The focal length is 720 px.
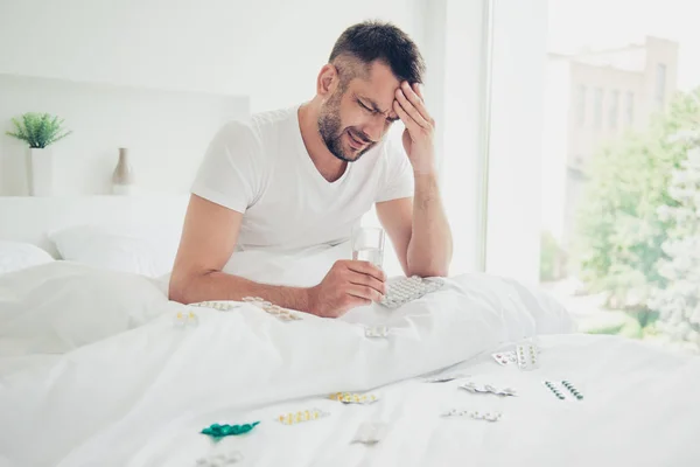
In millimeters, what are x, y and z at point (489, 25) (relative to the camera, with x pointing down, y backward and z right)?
(-1208, -4164, 809)

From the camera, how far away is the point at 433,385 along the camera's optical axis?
1186 millimetres

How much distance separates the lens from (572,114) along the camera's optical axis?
4.05m

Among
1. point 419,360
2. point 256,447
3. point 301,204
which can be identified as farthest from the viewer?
point 301,204

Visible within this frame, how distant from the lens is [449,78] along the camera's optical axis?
13.4 ft

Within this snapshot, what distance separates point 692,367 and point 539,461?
44cm

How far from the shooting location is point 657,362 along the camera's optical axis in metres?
1.20

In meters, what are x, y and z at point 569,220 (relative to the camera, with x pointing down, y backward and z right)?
(-0.08, -4.08, 1.25)

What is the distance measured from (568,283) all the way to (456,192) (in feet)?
2.70

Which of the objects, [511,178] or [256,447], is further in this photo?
[511,178]

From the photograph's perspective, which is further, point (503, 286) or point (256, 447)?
point (503, 286)

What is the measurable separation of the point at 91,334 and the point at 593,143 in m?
3.28

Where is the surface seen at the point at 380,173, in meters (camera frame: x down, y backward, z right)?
(-0.17, -2.06, 0.09)

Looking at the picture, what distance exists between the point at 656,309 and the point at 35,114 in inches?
118

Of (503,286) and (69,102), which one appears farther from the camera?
(69,102)

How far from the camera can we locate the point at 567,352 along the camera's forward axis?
4.35ft

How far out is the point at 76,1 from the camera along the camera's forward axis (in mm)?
3025

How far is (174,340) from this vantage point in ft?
3.53

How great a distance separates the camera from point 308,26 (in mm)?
3676

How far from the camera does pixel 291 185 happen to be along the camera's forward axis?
185 cm

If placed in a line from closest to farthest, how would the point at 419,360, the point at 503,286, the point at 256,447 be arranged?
the point at 256,447, the point at 419,360, the point at 503,286

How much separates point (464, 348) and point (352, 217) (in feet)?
2.39

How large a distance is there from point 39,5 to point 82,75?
316 mm
